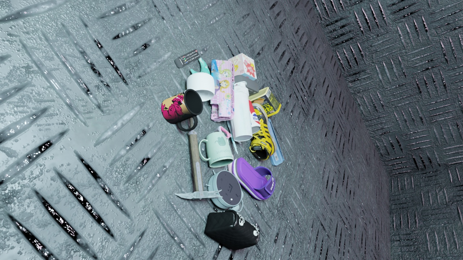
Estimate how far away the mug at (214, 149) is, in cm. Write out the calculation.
Opposite edges: (210, 133), (220, 167)
True size across the line of sight ≈ 11.8 cm
Size in the image = sqrt((220 - 210)^2 + (167 - 133)^2) = 35 px
Focal length ≈ 330 px
Depth = focal length * true size / size in the image = 330 * 11.8 / 35 = 111.3 cm
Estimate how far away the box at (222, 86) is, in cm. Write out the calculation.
Opposite edges: (222, 60), (222, 121)
True size across the line of sight ≈ 22.1 cm
Size in the image = 121 - 60 = 61 px
Depth = focal length * true size / size in the image = 330 * 22.1 / 61 = 119.6 cm
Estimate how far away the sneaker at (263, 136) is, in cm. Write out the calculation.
Opposite edges: (261, 105), (257, 159)
True size across the line of sight ≈ 22.0 cm
Size in the image = sqrt((261 - 257)^2 + (159 - 105)^2) = 54 px
Depth = focal length * true size / size in the image = 330 * 22.0 / 54 = 134.4 cm
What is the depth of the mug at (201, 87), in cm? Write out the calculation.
Opposite edges: (202, 72), (202, 101)
True size across the line of sight ≈ 10.0 cm
Size in the image = 101 - 72 = 29 px
Depth = focal length * true size / size in the image = 330 * 10.0 / 29 = 113.8 cm
